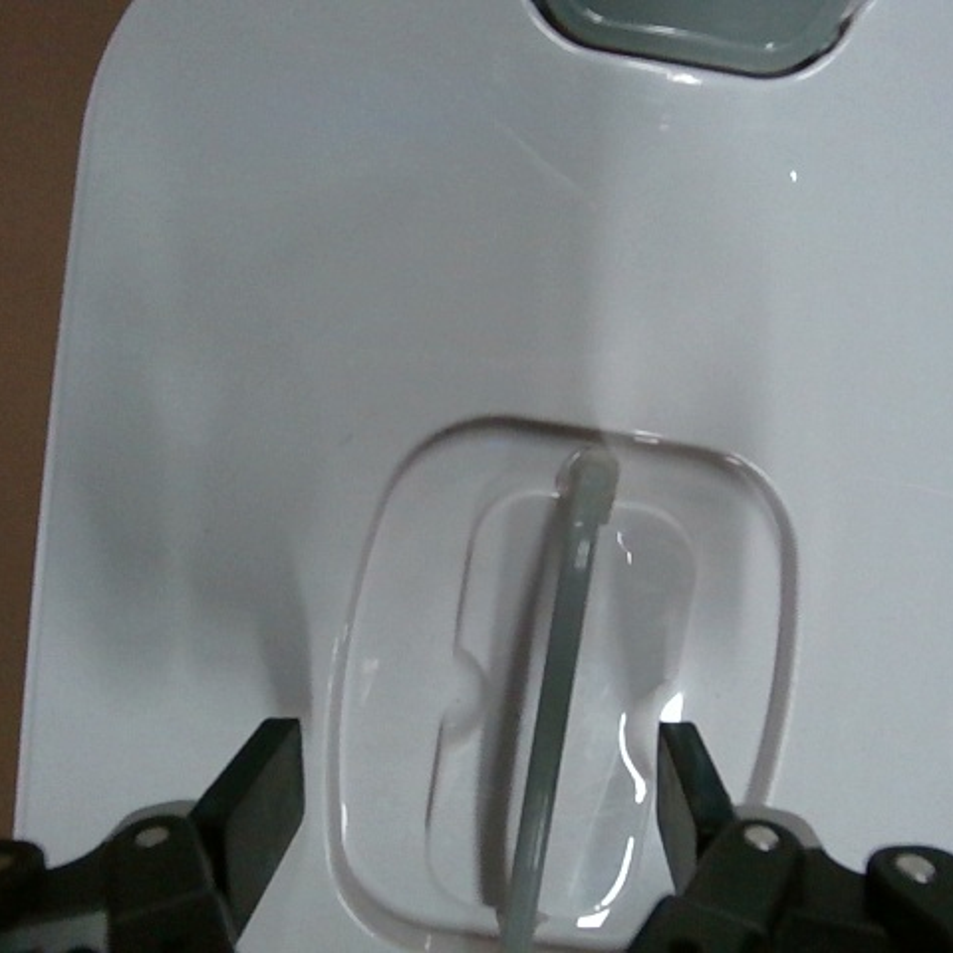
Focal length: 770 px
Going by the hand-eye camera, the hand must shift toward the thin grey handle up.
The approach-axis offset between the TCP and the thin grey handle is 0.4 inches.
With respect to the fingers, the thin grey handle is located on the right.
